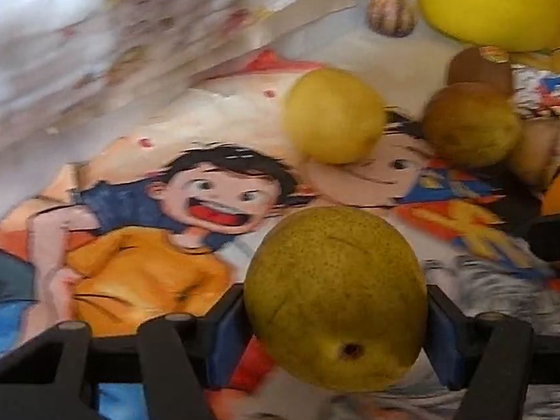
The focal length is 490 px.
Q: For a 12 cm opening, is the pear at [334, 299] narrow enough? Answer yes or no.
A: yes
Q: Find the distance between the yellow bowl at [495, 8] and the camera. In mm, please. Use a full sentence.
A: From the viewpoint of this photo, the yellow bowl at [495, 8] is 443 mm away.
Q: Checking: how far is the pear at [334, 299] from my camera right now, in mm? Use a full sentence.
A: The range from the camera to the pear at [334, 299] is 113 mm.
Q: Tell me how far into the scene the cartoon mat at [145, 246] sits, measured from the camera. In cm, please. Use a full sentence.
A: The cartoon mat at [145, 246] appears at a camera distance of 21.2 cm.
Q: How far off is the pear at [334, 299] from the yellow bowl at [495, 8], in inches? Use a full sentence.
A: Measured in 3D, the distance from the yellow bowl at [495, 8] to the pear at [334, 299] is 16.3 in.
